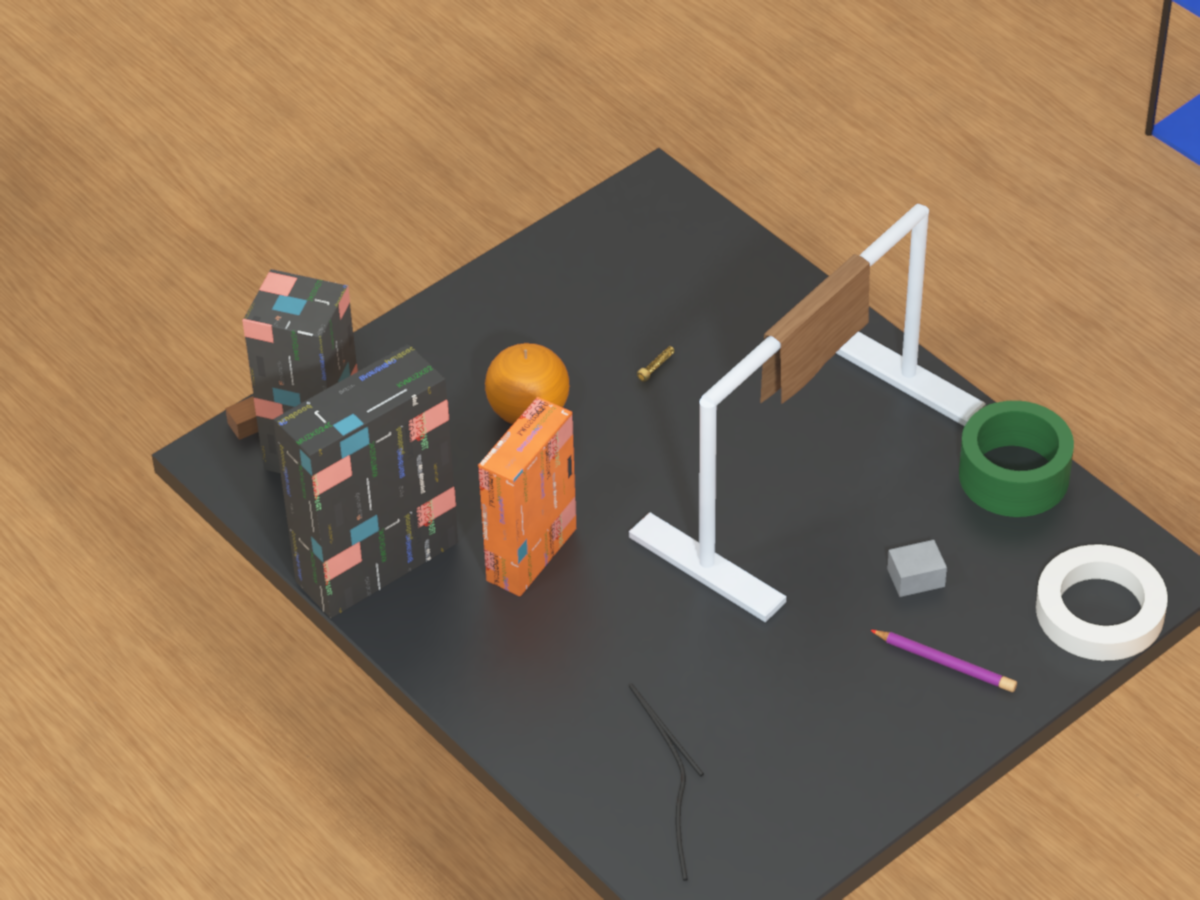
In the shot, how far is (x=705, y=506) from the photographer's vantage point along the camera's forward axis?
2870mm

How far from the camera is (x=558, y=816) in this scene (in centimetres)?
276.4

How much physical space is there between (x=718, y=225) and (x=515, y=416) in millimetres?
356

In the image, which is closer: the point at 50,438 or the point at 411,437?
the point at 411,437

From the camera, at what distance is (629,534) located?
297.0 cm

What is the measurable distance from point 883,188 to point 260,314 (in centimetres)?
151.0

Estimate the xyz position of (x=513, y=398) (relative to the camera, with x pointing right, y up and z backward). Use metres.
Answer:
(-0.081, 0.048, -3.023)

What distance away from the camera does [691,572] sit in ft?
9.634

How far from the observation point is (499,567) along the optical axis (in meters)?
2.916

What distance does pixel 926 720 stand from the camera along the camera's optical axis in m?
2.826

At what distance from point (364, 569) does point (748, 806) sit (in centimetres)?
41.8

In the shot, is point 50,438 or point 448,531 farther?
point 50,438

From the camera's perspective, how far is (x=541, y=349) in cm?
304.5

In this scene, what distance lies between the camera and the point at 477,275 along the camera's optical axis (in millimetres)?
3212

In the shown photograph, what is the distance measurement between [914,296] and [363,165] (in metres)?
1.426

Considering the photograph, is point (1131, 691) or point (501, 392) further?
point (1131, 691)

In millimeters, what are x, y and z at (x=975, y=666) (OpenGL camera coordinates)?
(334, -192, -2853)
